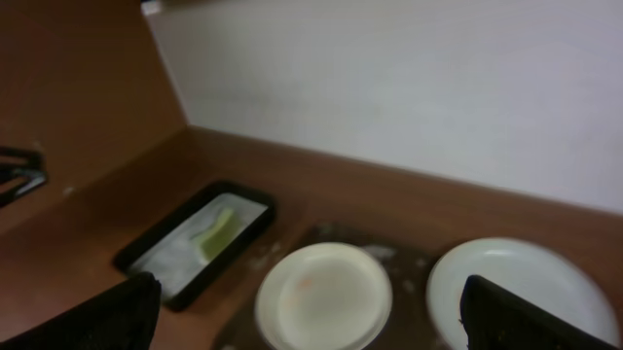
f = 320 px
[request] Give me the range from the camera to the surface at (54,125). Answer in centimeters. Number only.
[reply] 80.0
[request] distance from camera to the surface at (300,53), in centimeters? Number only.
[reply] 67.7
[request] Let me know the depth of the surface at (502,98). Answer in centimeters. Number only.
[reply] 49.9
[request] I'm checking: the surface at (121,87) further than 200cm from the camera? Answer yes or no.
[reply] No.
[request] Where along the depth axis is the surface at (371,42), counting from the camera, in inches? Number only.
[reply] 22.5
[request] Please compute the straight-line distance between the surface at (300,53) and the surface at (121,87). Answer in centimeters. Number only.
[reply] 57.8
